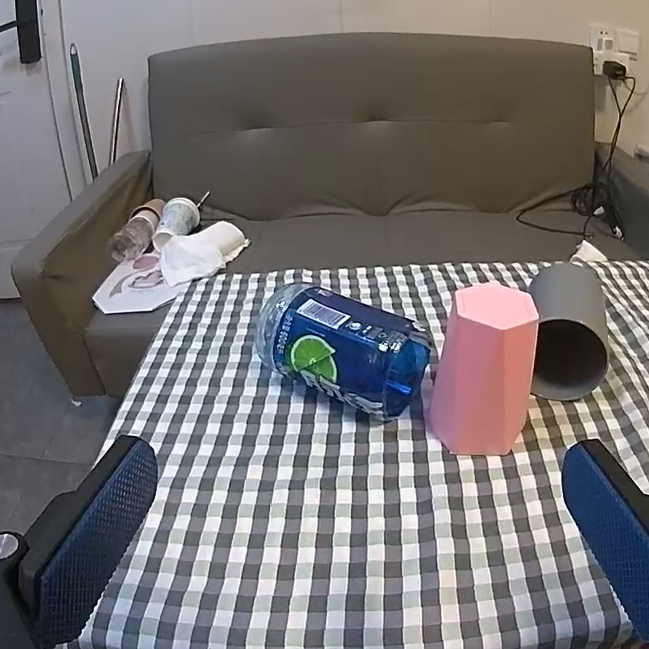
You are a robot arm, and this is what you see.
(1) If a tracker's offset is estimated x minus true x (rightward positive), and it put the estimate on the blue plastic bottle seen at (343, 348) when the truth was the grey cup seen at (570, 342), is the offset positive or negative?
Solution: negative
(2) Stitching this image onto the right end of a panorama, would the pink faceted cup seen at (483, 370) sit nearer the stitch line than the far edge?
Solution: no
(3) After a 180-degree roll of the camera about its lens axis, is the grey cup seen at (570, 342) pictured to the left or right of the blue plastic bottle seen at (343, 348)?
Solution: left
